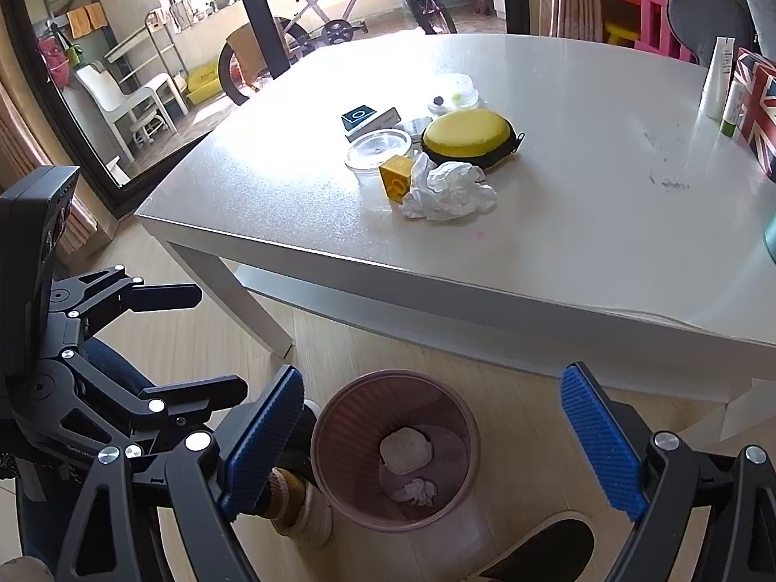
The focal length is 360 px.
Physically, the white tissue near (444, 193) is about 6 cm in length.
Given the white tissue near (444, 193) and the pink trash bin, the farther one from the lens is the pink trash bin.
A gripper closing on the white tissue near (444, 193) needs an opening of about 4 cm.
